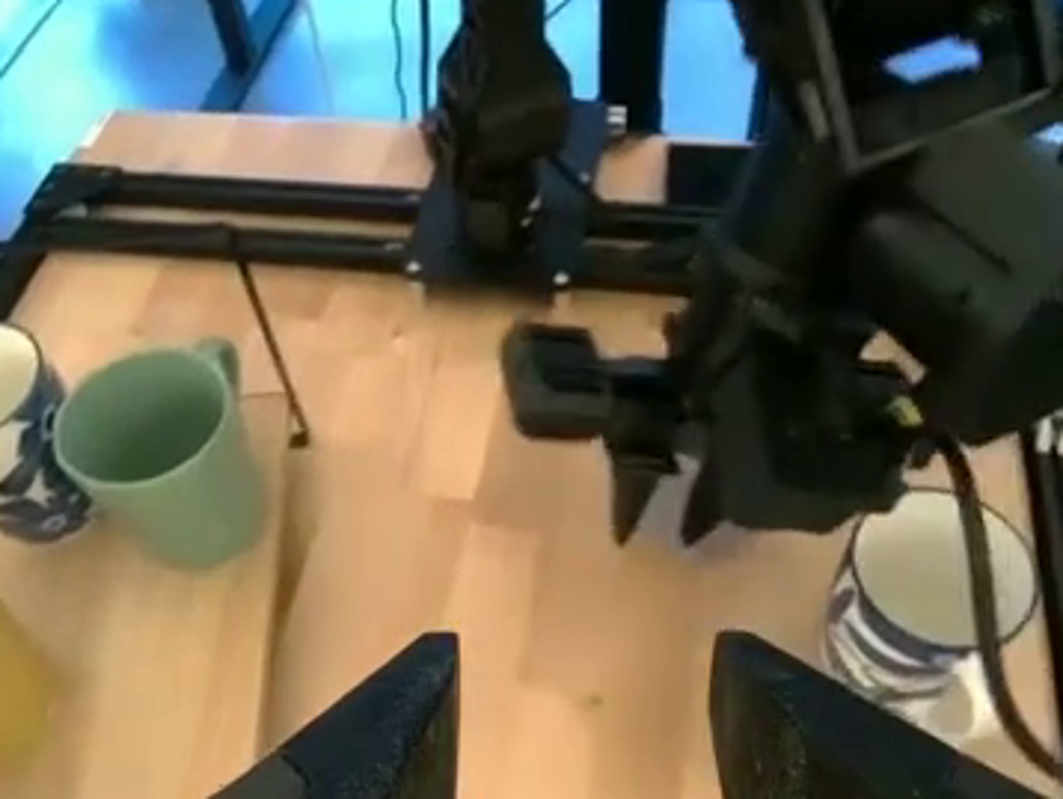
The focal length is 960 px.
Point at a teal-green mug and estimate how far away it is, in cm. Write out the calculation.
Location: (149, 429)
Opposite edges: (135, 353), (179, 566)
Size in pixels = √((179 − 135)² + (566 − 353)²) = 217 px
True size ≈ 11.4 cm
Distance from the camera = focal length × true size ÷ size in pixels = 960 × 11.4 ÷ 217 = 50.4 cm
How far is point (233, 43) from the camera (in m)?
2.277
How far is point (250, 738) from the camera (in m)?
0.481
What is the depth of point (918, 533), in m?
0.454
